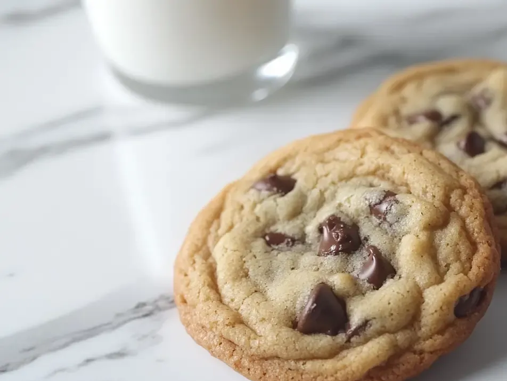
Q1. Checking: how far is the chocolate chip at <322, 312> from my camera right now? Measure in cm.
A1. 26.6cm

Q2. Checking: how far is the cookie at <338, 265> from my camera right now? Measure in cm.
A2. 27.7cm

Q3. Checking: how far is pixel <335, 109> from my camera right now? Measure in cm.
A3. 36.1cm

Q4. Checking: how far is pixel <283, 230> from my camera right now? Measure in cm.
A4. 29.1cm

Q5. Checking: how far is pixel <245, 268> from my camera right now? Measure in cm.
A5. 28.4cm

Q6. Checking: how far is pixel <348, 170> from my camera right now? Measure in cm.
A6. 29.9cm

